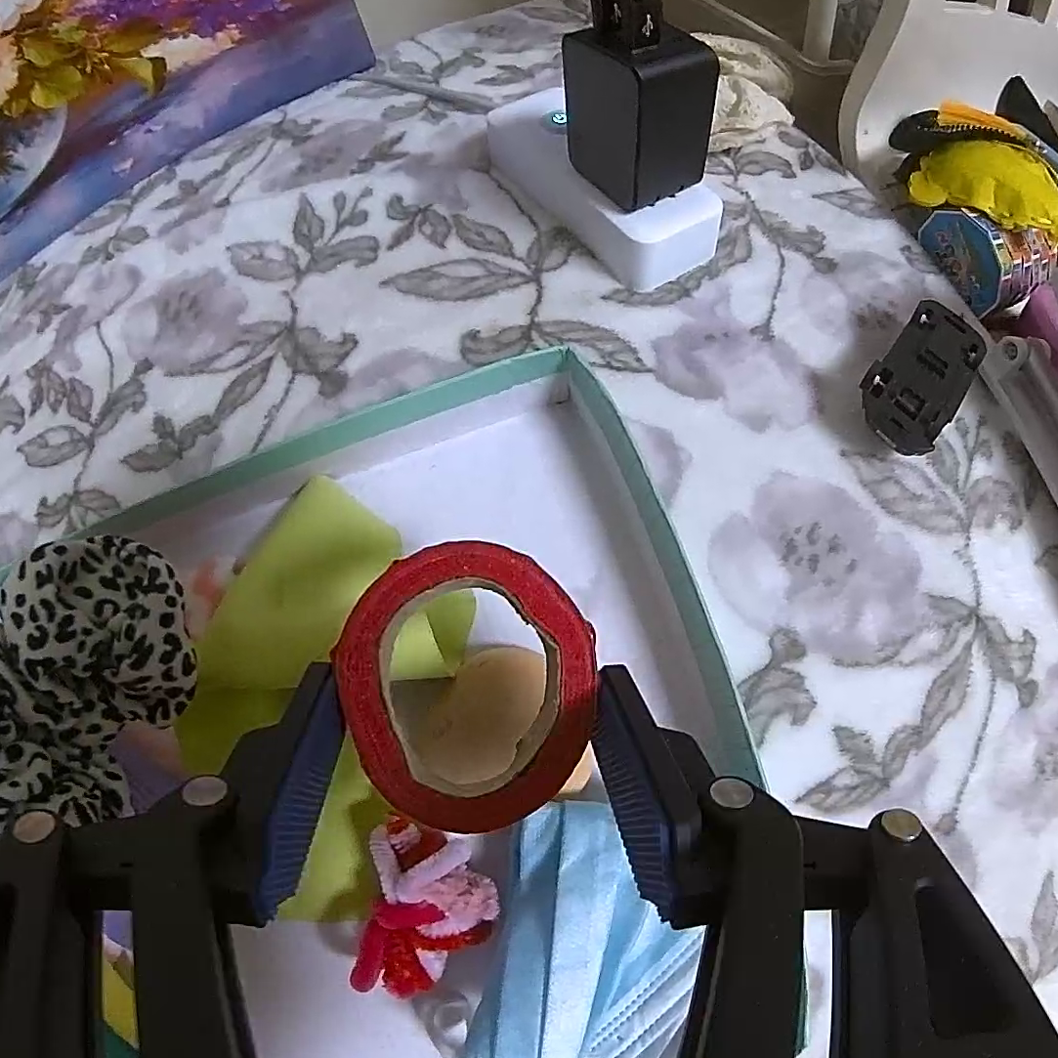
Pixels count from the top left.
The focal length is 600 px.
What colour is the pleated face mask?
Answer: The face mask is light blue.
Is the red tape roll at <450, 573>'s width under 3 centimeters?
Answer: Nope.
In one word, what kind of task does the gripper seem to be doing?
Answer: Sorting
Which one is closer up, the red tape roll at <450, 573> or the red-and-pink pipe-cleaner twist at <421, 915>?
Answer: red tape roll
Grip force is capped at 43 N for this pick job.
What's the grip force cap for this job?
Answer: 43 N
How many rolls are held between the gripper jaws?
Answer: Just one
